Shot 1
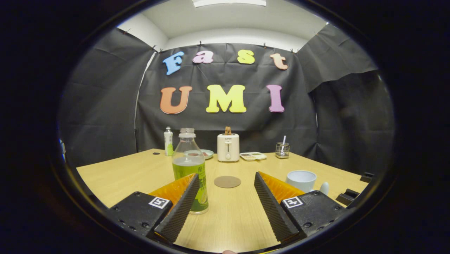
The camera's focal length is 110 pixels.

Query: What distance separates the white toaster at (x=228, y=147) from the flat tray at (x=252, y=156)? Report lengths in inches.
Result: 7.0 inches
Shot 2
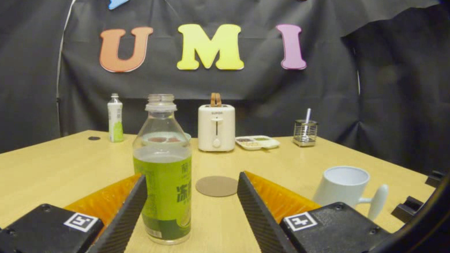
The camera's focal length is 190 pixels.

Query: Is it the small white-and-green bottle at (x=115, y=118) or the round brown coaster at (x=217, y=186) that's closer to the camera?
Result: the round brown coaster
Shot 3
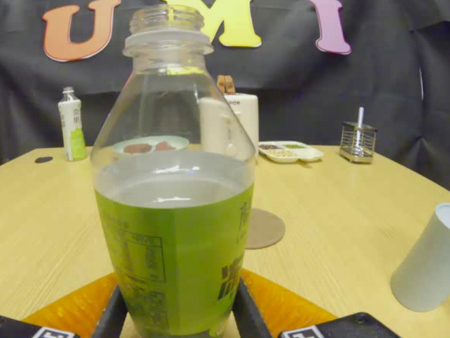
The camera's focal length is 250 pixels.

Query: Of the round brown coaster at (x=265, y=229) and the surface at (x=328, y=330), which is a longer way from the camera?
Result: the round brown coaster at (x=265, y=229)
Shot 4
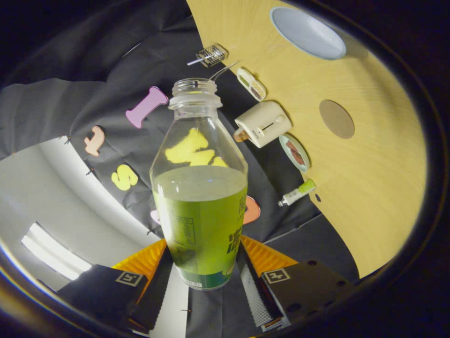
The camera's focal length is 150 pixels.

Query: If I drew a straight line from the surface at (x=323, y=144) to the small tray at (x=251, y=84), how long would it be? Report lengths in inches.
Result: 15.7 inches
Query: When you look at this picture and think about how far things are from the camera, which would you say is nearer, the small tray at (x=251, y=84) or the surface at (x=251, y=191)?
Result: the small tray at (x=251, y=84)
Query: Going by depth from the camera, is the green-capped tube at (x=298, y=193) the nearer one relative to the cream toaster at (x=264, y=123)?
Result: no
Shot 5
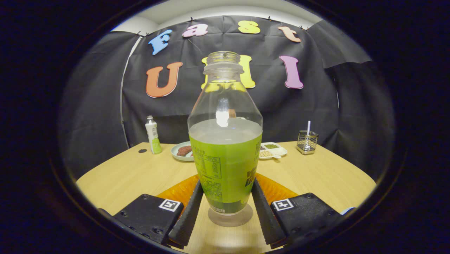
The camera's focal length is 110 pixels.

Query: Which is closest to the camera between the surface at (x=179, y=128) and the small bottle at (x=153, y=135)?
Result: the small bottle at (x=153, y=135)
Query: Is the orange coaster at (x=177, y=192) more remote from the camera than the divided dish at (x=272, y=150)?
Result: no
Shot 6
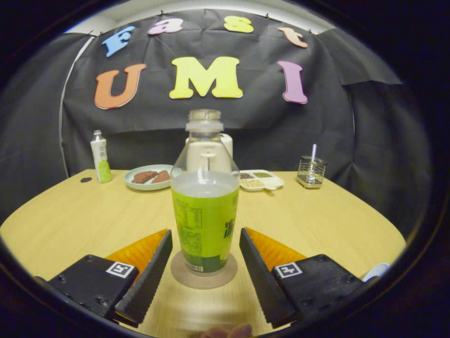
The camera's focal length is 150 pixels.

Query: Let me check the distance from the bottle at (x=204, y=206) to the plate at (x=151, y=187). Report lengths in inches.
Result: 13.3 inches
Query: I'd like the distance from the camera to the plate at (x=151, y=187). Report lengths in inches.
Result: 15.3 inches
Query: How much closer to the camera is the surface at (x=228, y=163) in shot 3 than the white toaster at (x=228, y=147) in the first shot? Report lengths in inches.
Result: 20.6 inches
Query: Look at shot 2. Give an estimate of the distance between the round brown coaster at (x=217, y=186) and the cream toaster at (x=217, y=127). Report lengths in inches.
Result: 11.0 inches
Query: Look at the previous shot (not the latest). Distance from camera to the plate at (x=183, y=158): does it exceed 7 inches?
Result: yes
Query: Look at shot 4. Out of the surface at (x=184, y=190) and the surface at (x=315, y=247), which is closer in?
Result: the surface at (x=184, y=190)
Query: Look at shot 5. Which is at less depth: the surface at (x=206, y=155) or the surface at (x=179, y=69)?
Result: the surface at (x=206, y=155)
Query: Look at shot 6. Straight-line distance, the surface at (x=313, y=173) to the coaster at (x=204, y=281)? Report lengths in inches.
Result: 18.1 inches
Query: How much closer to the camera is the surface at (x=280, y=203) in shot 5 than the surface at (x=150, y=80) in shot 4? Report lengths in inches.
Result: 22.5 inches
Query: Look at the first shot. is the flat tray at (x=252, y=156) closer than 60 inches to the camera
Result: yes
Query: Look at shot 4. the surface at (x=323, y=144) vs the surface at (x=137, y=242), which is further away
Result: the surface at (x=137, y=242)
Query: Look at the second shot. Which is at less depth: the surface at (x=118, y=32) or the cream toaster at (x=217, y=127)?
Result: the cream toaster at (x=217, y=127)
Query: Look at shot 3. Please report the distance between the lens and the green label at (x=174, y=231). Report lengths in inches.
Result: 3.0 inches
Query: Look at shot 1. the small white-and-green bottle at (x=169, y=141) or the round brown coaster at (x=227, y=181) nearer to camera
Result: the round brown coaster
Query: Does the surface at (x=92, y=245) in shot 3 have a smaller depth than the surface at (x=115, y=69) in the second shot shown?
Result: yes
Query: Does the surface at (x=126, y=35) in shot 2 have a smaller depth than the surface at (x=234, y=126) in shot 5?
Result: no
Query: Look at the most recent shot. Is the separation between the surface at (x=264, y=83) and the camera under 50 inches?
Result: yes
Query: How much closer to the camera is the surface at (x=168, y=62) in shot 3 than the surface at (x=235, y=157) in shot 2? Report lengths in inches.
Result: 18.7 inches
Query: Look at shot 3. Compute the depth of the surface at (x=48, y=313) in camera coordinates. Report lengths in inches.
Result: 2.8 inches
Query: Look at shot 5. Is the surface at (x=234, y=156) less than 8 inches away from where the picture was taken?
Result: yes
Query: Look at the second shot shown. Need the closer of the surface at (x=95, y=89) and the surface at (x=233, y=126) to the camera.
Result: the surface at (x=233, y=126)
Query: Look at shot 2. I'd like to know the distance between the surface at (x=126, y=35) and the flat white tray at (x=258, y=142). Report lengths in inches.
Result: 35.2 inches
